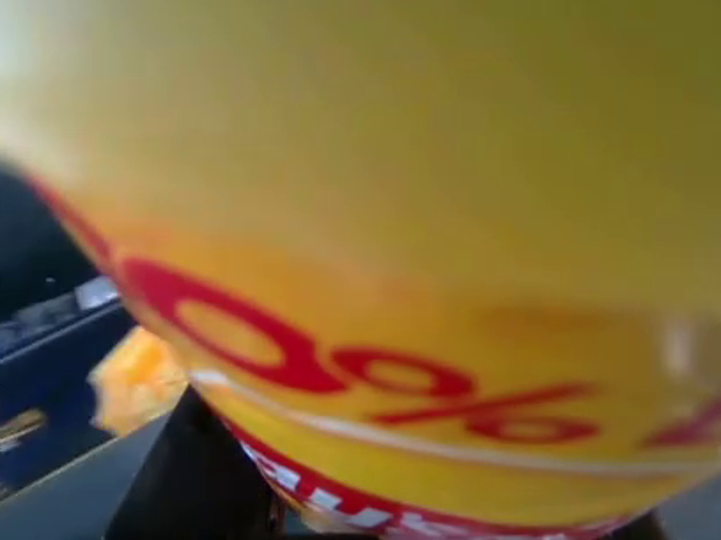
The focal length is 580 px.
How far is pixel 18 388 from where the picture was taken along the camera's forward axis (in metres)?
0.298

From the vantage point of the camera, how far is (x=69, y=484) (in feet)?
1.131

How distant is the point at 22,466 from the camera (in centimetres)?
32.7

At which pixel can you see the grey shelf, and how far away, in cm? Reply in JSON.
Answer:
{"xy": [96, 473], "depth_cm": 35.0}

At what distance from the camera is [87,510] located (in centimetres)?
34.1

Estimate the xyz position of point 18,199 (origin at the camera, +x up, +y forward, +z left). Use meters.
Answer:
(0.039, 0.323, 0.186)

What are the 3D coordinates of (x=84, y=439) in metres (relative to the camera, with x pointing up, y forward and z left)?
(-0.099, 0.340, 0.160)

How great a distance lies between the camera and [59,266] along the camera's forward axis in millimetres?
360

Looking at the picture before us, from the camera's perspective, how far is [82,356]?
30.7cm

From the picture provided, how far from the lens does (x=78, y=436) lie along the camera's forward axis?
0.337 m

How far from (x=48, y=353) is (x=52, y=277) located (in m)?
0.080

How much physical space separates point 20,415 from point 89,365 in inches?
1.70

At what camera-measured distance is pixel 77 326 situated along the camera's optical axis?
0.300 metres
